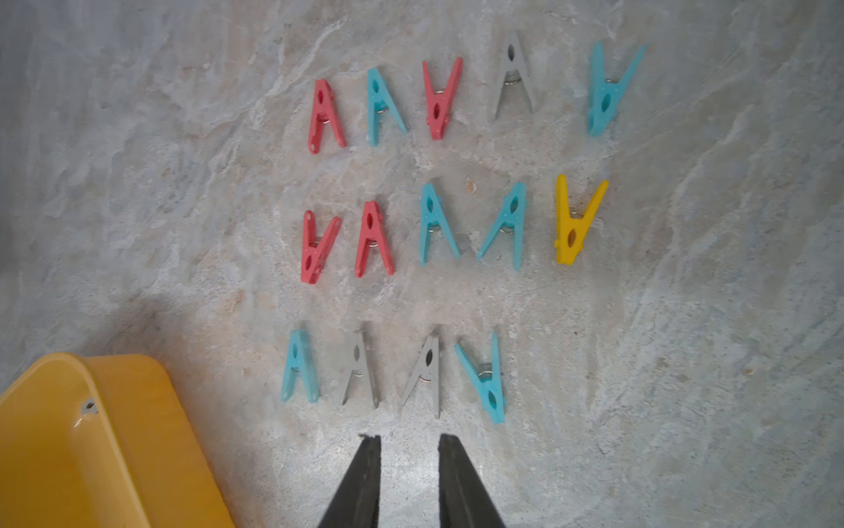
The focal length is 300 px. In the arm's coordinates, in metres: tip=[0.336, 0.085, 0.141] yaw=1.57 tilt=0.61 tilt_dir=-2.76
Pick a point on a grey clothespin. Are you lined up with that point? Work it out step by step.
Grey clothespin: at (426, 371)
Where the gripper would land if lowered straight down: (454, 369)
Offset right in the image ≈ -0.019 m
Offset up in the image ≈ 0.000 m
Image right, in the arm's axes = (cos(yaw), sin(yaw)) = (cos(1.57), sin(1.57)) = (0.001, 1.000)
Image up, in the arm's axes = (-sin(yaw), cos(yaw)) = (-1.000, 0.001)
Move = offset right × image right + offset up × image up = -0.019 × (0.001, 1.000) + 0.000 × (-1.000, 0.001) = (0.000, -0.019) m
Target = tip + move = (0.336, 0.085) + (0.000, -0.019) = (0.336, 0.066) m
Distance to move = √(0.000² + (-0.019)²) = 0.019 m
Lined up (within 0.02 m)? 0.019 < 0.02, so yes
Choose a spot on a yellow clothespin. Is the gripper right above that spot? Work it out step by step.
Yellow clothespin: at (572, 228)
Where the gripper would land if lowered straight down: (454, 369)
Offset right in the image ≈ 0.078 m
Offset up in the image ≈ 0.091 m
Image right, in the arm's axes = (cos(yaw), sin(yaw)) = (cos(1.57), sin(1.57)) = (0.001, 1.000)
Image up, in the arm's axes = (-sin(yaw), cos(yaw)) = (-1.000, 0.001)
Move = offset right × image right + offset up × image up = 0.078 × (0.001, 1.000) + 0.091 × (-1.000, 0.001) = (-0.091, 0.078) m
Target = tip + move = (0.336, 0.085) + (-0.091, 0.078) = (0.245, 0.163) m
Distance to move = √((-0.091)² + 0.078²) = 0.120 m
Lined up (within 0.02 m)? 0.120 ≥ 0.02, so no
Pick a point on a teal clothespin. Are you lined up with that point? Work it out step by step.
Teal clothespin: at (511, 217)
Where the gripper would land if lowered straight down: (454, 369)
Offset right in the image ≈ 0.041 m
Offset up in the image ≈ 0.100 m
Image right, in the arm's axes = (cos(yaw), sin(yaw)) = (cos(1.57), sin(1.57)) = (0.001, 1.000)
Image up, in the arm's axes = (-sin(yaw), cos(yaw)) = (-1.000, 0.001)
Move = offset right × image right + offset up × image up = 0.041 × (0.001, 1.000) + 0.100 × (-1.000, 0.001) = (-0.100, 0.041) m
Target = tip + move = (0.336, 0.085) + (-0.100, 0.041) = (0.236, 0.126) m
Distance to move = √((-0.100)² + 0.041²) = 0.108 m
Lined up (within 0.02 m)? 0.108 ≥ 0.02, so no
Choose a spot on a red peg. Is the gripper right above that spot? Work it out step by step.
Red peg: at (441, 101)
Where the gripper would land if lowered straight down: (454, 369)
Offset right in the image ≈ -0.007 m
Offset up in the image ≈ 0.183 m
Image right, in the arm's axes = (cos(yaw), sin(yaw)) = (cos(1.57), sin(1.57)) = (0.001, 1.000)
Image up, in the arm's axes = (-sin(yaw), cos(yaw)) = (-1.000, 0.001)
Move = offset right × image right + offset up × image up = -0.007 × (0.001, 1.000) + 0.183 × (-1.000, 0.001) = (-0.183, -0.007) m
Target = tip + move = (0.336, 0.085) + (-0.183, -0.007) = (0.153, 0.078) m
Distance to move = √((-0.183)² + (-0.007)²) = 0.183 m
Lined up (within 0.02 m)? 0.183 ≥ 0.02, so no
